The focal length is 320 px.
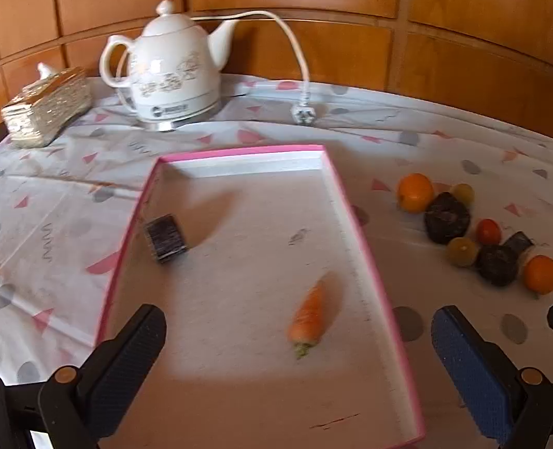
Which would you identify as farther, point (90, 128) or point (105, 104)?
point (105, 104)

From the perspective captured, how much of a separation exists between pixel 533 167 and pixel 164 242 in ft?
1.63

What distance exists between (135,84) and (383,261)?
0.43m

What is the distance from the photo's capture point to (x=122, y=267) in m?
0.23

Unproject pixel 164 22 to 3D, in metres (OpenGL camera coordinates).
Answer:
(-0.174, 0.300, -0.388)

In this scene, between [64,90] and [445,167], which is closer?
[445,167]

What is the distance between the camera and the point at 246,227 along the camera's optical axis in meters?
0.29

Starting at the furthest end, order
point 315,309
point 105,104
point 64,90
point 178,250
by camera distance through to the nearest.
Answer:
point 105,104
point 64,90
point 178,250
point 315,309

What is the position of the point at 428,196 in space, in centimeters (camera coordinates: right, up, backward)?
(15.0, 2.8, -28.9)

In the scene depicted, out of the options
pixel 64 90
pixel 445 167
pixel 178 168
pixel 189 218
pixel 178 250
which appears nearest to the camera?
pixel 178 250

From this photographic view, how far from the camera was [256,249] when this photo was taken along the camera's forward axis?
0.27 meters

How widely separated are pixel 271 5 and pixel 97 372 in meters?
0.56

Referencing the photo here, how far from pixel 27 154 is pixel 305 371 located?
593 millimetres

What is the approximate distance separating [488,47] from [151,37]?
0.55 meters

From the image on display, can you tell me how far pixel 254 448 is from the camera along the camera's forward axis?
0.15 meters

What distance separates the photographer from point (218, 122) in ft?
1.40

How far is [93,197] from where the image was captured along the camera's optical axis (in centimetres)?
34.0

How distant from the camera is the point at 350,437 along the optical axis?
0.15 m

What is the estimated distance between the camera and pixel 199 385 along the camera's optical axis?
0.18 m

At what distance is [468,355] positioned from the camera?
2.97 inches

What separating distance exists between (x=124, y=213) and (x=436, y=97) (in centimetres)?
52.1

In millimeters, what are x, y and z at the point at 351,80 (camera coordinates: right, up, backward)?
(128, 253, -508)
